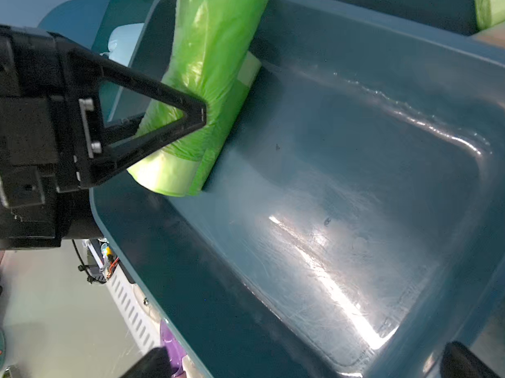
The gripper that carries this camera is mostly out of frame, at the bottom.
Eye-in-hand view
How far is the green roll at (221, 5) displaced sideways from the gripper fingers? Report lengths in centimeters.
Should be 4.9 cm left.

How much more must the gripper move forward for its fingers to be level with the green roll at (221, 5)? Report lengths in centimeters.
13.7 cm forward.

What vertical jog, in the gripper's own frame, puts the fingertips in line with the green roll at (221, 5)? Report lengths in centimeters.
About 11.7 cm up.

